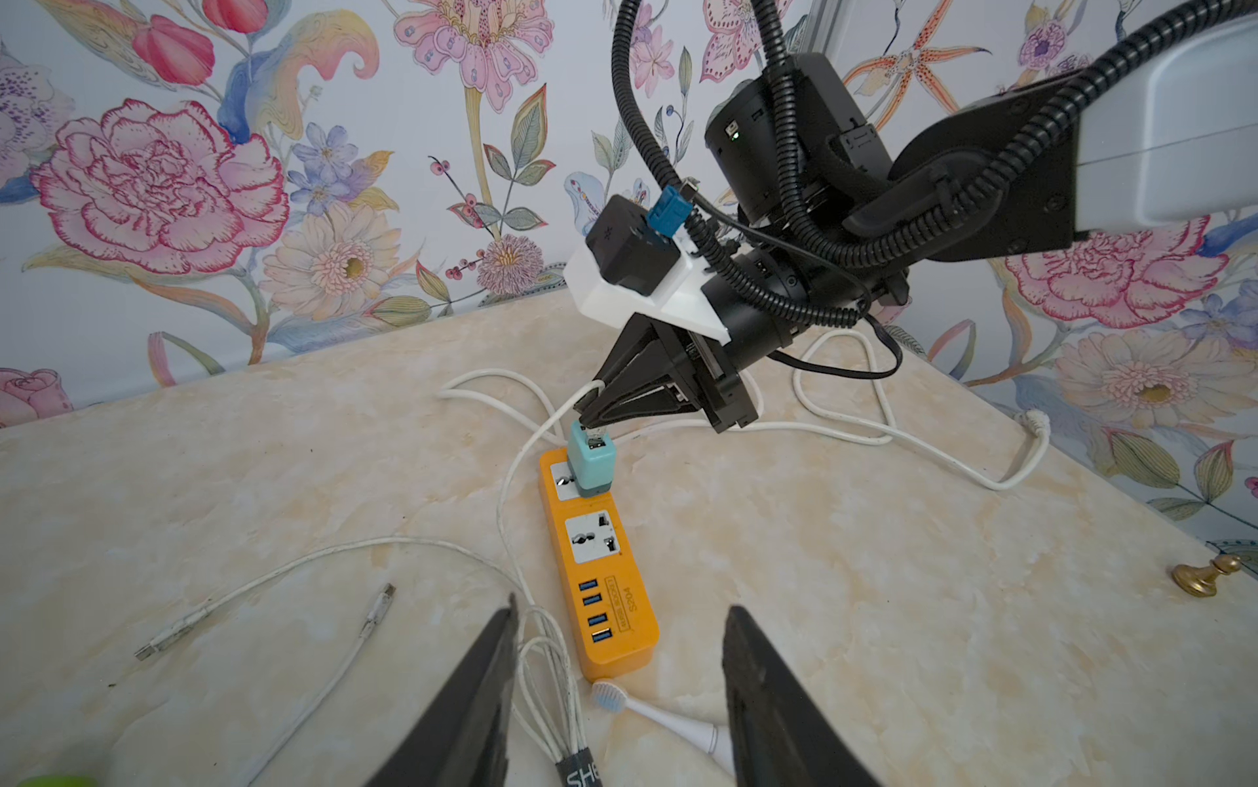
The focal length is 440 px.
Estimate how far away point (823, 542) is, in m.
0.374
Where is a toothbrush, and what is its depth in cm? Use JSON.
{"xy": [709, 736], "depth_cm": 26.8}
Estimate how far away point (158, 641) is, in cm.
27.5
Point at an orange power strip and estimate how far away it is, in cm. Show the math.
Pixel: (605, 591)
Edges: (562, 568), (631, 552)
Span in the image = sqrt((631 - 562)^2 + (568 - 552)^2) = 71 px
Actual span ≈ 5.0 cm
Depth = focal length * actual span / span in the image = 440 * 5.0 / 71 = 31.0 cm
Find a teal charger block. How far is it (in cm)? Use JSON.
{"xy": [591, 460], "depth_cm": 31.5}
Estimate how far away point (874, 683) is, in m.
0.302
